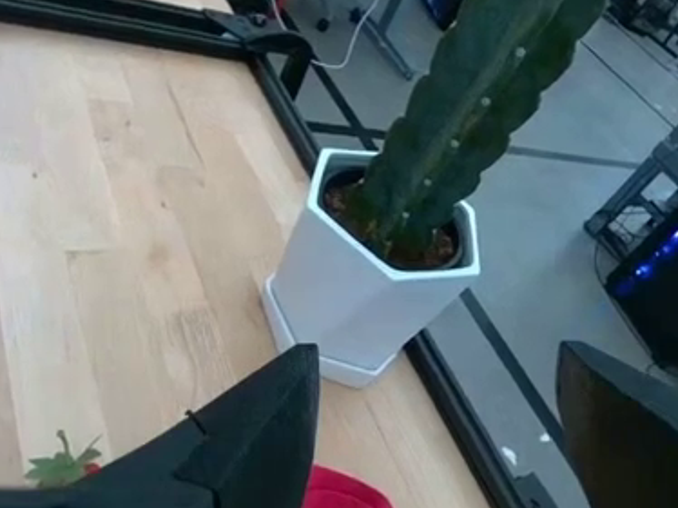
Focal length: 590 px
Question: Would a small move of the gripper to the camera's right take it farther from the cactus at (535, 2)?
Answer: no

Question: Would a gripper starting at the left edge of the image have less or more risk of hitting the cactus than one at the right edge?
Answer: less

